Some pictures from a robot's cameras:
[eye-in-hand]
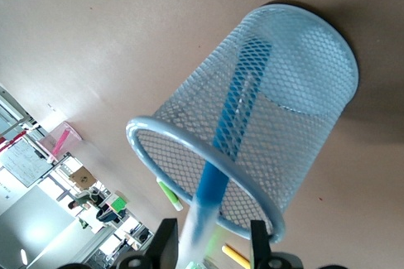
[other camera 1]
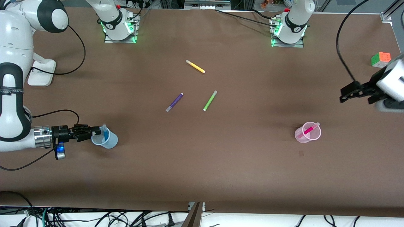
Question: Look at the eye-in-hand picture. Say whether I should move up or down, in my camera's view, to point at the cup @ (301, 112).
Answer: Shift up.

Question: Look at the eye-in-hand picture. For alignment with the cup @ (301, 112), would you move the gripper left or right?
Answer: Confirmed: right.

